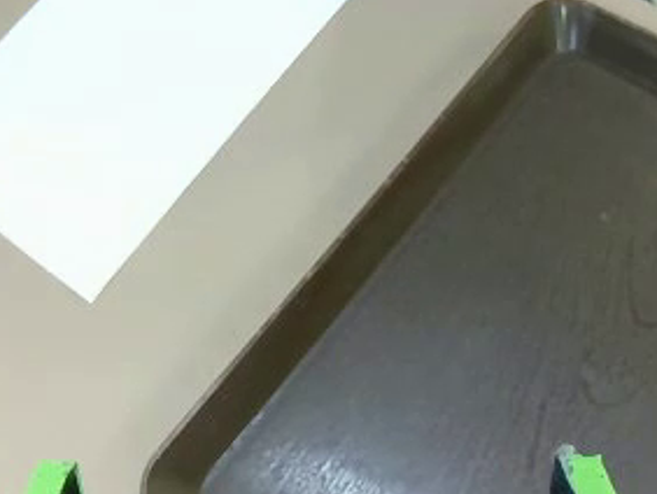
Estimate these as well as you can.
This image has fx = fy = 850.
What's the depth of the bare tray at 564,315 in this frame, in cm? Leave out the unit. 42.5
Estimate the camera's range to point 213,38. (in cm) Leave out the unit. 58.8
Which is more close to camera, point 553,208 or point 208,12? point 553,208
